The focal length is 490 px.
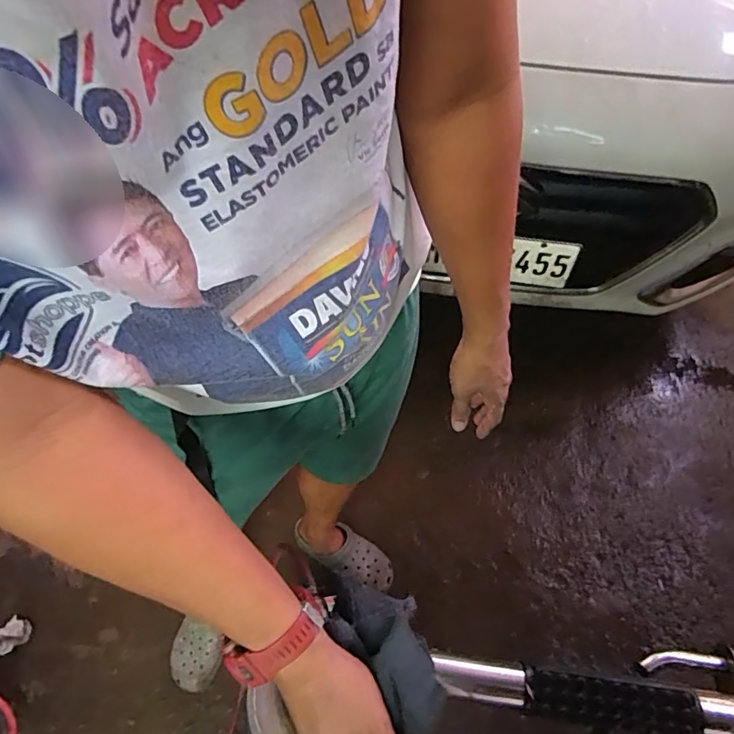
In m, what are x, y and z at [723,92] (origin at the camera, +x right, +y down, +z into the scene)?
(0.670, -0.506, 0.957)

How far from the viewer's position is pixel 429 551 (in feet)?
4.00

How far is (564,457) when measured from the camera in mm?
1367

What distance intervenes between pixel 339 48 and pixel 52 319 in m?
0.20

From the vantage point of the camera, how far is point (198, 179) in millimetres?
257

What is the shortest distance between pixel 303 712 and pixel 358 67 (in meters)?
0.41

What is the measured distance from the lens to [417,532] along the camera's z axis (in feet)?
4.10

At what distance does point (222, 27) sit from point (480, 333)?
367mm

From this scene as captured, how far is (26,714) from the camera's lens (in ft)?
3.32

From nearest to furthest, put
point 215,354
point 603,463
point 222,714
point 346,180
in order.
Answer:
1. point 346,180
2. point 215,354
3. point 222,714
4. point 603,463

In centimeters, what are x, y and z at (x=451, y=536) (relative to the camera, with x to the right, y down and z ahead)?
(22.6, 45.2, 124.6)

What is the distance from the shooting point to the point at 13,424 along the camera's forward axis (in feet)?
0.91

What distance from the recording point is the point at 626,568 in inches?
46.31

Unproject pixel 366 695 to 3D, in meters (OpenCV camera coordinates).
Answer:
(0.000, 0.250, 0.347)

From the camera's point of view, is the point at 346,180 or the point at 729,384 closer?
the point at 346,180

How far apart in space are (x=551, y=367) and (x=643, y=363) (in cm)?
29.6

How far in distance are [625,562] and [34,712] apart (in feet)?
4.65

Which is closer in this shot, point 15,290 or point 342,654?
point 15,290

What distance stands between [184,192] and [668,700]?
2.621ft

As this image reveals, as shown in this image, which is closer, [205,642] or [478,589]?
[205,642]

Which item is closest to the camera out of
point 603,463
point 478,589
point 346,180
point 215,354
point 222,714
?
point 346,180

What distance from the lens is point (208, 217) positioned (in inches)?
10.67

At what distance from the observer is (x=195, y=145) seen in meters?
0.24
